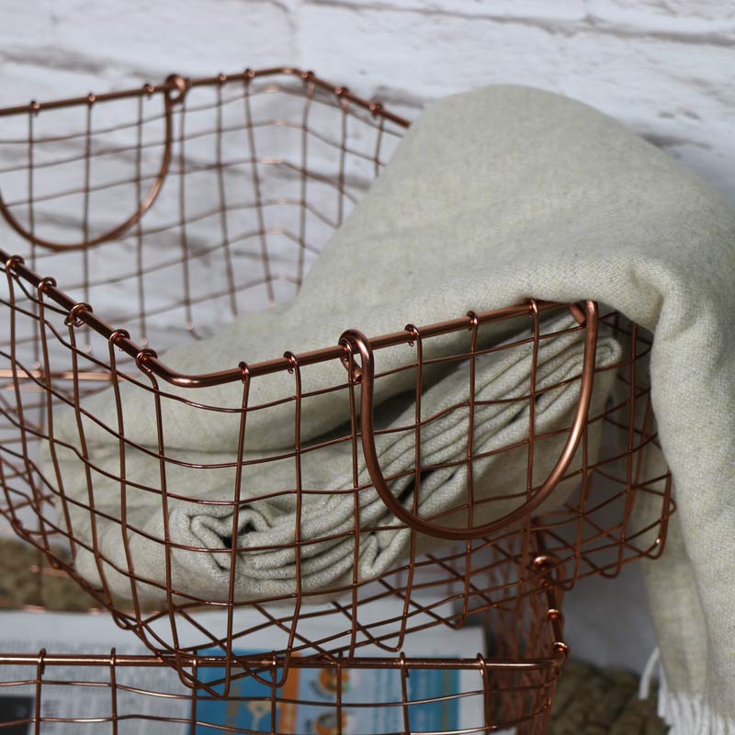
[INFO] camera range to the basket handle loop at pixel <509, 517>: 761 mm.
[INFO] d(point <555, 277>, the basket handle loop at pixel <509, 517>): 126 mm.
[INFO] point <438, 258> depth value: 844 mm.
